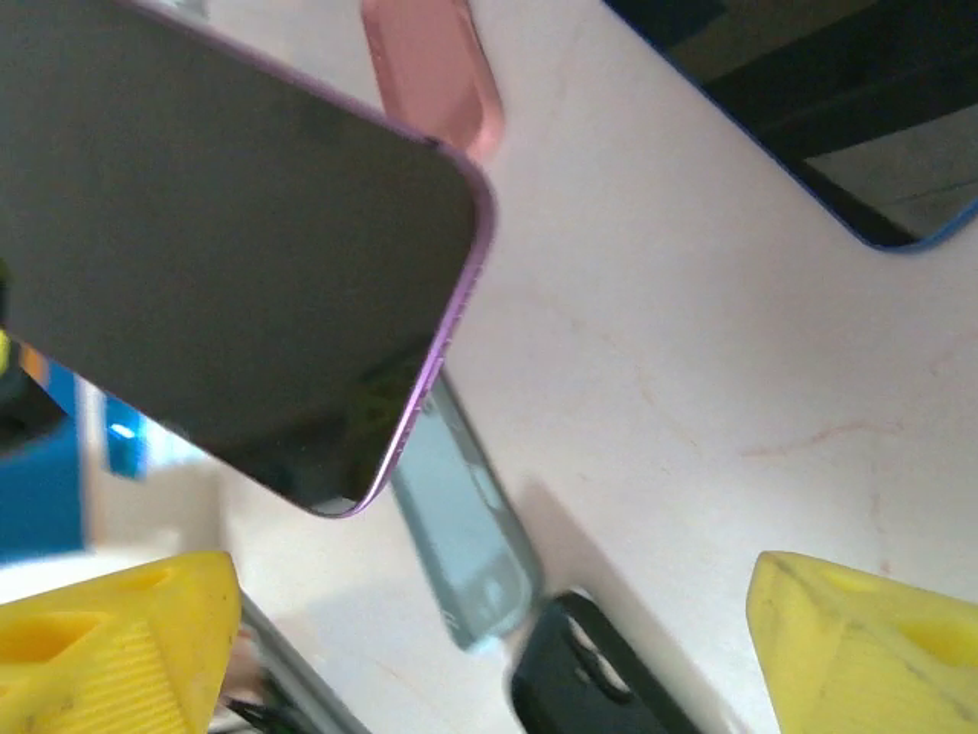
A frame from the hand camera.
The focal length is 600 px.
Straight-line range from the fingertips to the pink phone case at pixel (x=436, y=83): 27.0 centimeters.
